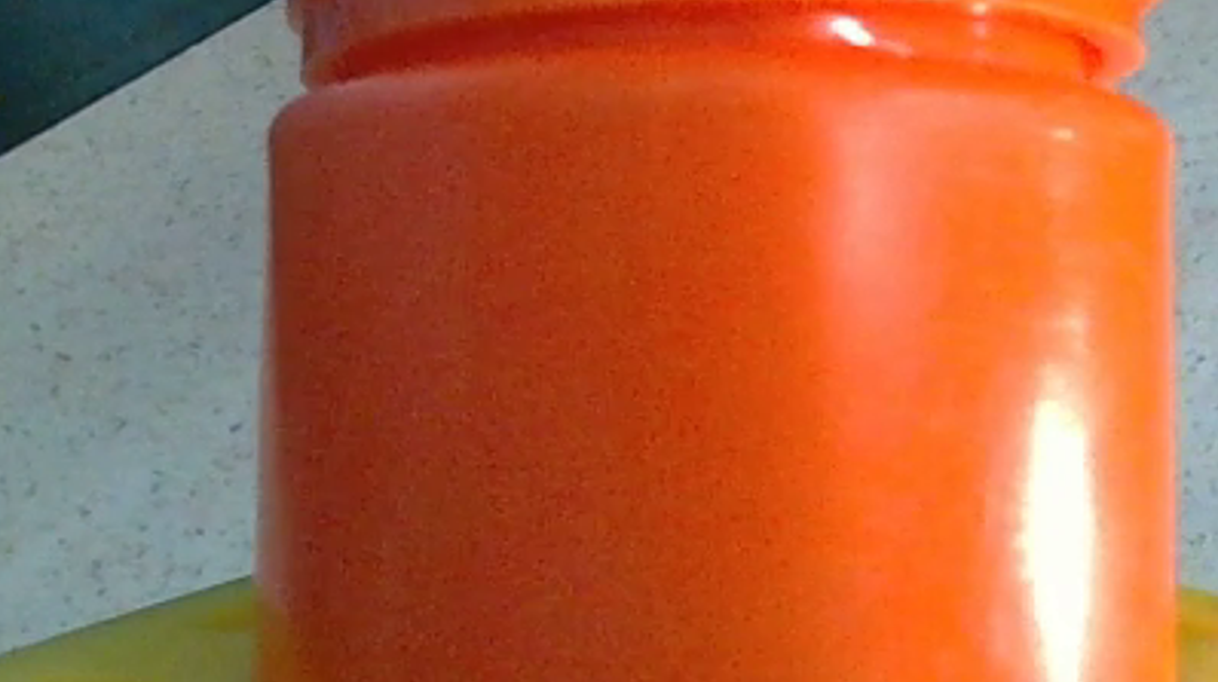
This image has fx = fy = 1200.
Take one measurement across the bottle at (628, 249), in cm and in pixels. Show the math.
Physical span ≈ 4.5 cm
Edges: (270, 249), (1170, 249)
Apparent span = 1170 - 270 = 900 px
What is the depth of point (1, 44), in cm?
46.3
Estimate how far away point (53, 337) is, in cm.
41.0
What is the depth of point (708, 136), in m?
0.05
